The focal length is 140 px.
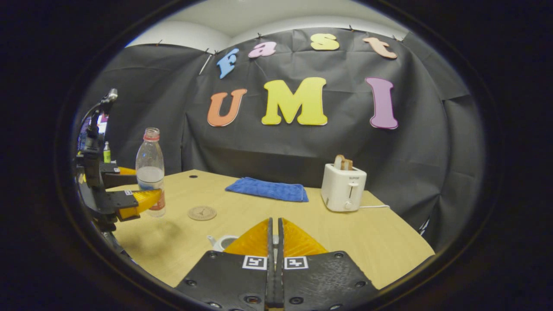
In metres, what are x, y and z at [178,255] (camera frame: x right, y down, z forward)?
(-0.195, 0.200, 0.180)

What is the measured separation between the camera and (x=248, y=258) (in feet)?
0.228

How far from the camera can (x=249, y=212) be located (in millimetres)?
443

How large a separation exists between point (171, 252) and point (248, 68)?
1218mm

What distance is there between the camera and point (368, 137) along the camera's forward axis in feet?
1.805

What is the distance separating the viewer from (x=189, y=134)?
3.492 ft

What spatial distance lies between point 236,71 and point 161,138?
0.916 metres

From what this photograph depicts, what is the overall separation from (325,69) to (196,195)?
3.184ft

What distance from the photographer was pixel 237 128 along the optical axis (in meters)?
0.869

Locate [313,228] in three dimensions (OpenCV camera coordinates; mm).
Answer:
(108, 188, 358)

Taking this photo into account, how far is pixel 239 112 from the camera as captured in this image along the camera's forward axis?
857 mm

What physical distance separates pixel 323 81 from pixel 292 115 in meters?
0.282

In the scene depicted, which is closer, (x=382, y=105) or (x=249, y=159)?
(x=382, y=105)

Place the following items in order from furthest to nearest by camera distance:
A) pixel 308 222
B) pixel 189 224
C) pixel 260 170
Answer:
pixel 260 170 > pixel 308 222 > pixel 189 224

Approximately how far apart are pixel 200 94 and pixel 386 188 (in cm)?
162.1

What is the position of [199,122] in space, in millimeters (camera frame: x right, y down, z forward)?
(-624, -443, 1005)

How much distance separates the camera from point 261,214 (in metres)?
0.432

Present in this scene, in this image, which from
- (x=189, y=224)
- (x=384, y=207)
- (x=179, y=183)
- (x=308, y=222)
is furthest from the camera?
(x=179, y=183)

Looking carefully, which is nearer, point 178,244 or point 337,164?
point 178,244

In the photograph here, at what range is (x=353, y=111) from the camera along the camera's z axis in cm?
54.8

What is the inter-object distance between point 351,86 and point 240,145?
0.751 meters

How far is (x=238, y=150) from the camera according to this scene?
87.1cm

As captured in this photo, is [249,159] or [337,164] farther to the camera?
[249,159]
